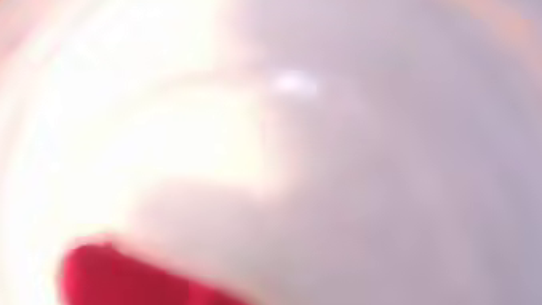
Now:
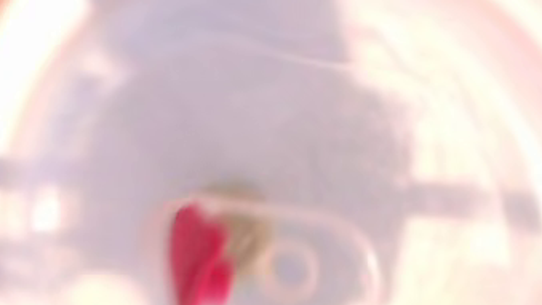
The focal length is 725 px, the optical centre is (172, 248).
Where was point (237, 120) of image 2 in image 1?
[264, 196]
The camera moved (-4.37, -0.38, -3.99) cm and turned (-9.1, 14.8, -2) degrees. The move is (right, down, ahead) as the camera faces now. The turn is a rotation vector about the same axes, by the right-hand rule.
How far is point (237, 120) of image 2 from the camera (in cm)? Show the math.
In image 1: (264, 196)
Lens distortion: small
Without the rotation = (264, 196) rotated by (9.1, -14.8, 2) degrees = (79, 77)
Disparity in x = 79 - 237 = -158 px
Pixels from centre = 79 - 172 = -93 px
Depth = (focal length * move right - pixels from centre * move ahead) / disparity = (725 * (-4.37) - (-93) * (-3.99)) / (-158) = (-3168.25 - 371.07) / (-158) = -3539.32 / (-158) = 22.4 cm
